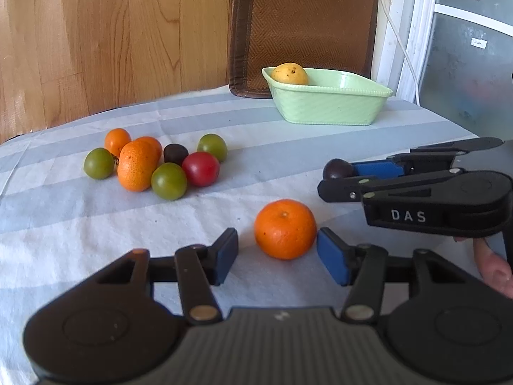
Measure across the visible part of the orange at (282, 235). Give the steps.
Physical size ≈ 3.6 cm
Endpoints: (277, 259), (292, 199)
Size in the image = √((292 − 277)² + (259 − 199)²) = 62 px
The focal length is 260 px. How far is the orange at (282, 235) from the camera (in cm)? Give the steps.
Distance = focal length × physical size ÷ size in the image = 260 × 3.6 ÷ 62 = 15.1 cm
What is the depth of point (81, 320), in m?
0.04
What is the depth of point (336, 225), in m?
0.19
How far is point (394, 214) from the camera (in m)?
0.14
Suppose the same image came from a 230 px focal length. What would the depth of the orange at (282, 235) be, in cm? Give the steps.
Distance = focal length × physical size ÷ size in the image = 230 × 3.6 ÷ 62 = 13.4 cm
